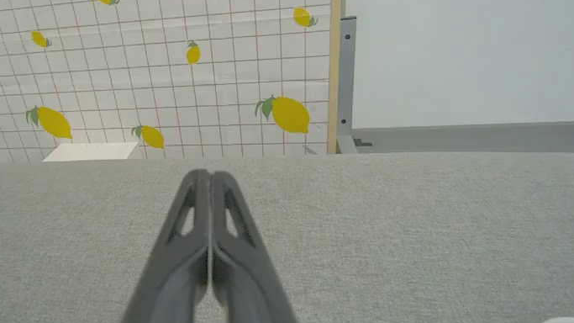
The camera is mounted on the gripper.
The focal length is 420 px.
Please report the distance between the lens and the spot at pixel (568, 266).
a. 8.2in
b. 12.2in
b
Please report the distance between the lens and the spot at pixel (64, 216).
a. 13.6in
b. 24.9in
a
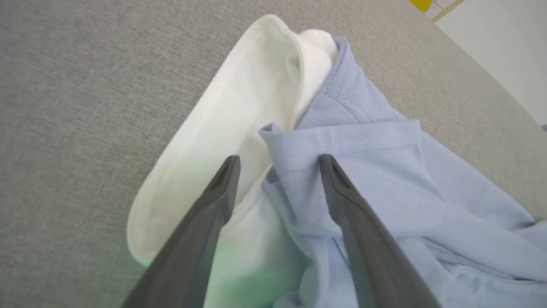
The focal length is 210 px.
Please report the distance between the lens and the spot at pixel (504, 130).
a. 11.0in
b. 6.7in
a
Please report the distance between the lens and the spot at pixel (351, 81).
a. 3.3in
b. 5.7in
b
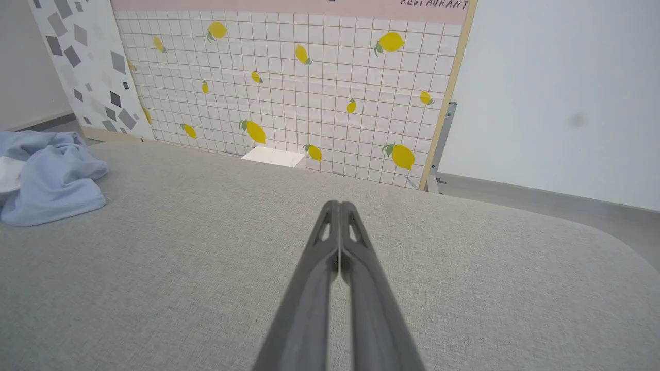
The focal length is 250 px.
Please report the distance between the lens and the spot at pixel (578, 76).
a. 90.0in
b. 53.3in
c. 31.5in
c
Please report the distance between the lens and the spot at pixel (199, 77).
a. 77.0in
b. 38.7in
b
